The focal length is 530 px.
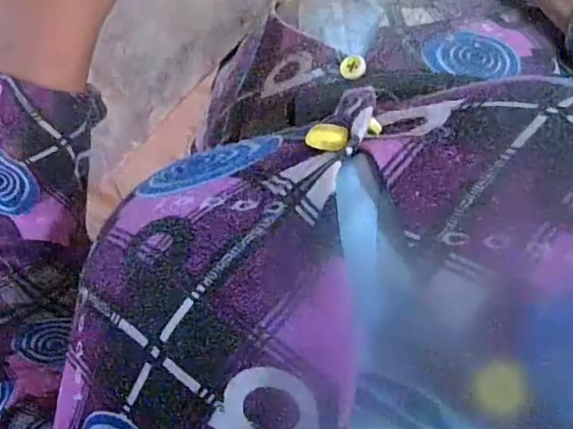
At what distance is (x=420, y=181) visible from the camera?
0.472 feet

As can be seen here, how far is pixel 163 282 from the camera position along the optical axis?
0.16 m

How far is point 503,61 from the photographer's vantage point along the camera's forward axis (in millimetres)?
243

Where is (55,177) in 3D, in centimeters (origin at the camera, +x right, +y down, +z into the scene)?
(-11.8, -1.6, 25.2)

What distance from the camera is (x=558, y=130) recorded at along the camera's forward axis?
0.465ft

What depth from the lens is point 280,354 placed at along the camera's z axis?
0.14 m

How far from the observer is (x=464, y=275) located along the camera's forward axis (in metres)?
0.13

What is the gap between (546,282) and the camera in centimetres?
12.7

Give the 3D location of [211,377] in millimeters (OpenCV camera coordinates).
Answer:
(-21, 46, 144)

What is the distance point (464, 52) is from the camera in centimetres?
24.2

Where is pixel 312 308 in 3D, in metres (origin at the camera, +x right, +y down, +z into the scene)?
(0.007, 0.025, 0.142)

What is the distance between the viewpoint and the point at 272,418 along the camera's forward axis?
5.37 inches
